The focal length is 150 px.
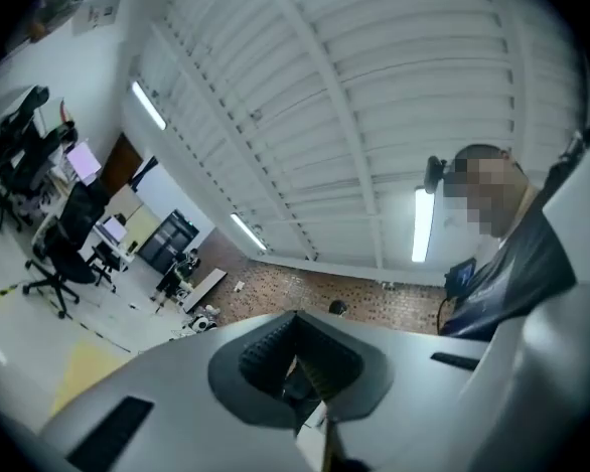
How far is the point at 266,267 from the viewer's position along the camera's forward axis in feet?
14.04

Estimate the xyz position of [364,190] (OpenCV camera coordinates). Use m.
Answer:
(0.830, -0.538, 1.687)

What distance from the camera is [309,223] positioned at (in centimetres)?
295.3

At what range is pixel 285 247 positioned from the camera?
4056 mm

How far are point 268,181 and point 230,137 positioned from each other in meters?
0.91

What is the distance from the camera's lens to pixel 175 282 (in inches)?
118.90

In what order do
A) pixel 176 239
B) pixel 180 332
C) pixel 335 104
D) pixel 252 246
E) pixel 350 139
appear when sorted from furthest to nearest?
pixel 176 239, pixel 252 246, pixel 180 332, pixel 350 139, pixel 335 104

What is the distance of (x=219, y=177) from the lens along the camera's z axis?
9.710 ft

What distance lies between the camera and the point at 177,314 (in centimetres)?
305.0

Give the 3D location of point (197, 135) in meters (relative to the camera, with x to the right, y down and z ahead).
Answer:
(-1.801, -1.887, 2.250)

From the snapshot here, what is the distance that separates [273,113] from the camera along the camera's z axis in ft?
5.12

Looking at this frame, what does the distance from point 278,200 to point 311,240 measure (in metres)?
1.18

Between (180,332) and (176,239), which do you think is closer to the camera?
(180,332)

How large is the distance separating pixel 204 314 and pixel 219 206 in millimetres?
2913

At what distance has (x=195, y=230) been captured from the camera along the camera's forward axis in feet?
25.03

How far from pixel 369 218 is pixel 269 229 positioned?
2.35 metres

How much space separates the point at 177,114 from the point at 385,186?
3.73 m

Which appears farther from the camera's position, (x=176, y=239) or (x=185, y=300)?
(x=176, y=239)

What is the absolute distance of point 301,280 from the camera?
11.279 ft

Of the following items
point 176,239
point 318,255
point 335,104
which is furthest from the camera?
point 176,239

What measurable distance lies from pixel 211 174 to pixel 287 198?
6.143 ft

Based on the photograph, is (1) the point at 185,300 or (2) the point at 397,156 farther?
(1) the point at 185,300

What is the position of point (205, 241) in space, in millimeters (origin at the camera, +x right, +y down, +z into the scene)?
(-5021, 285, 7874)
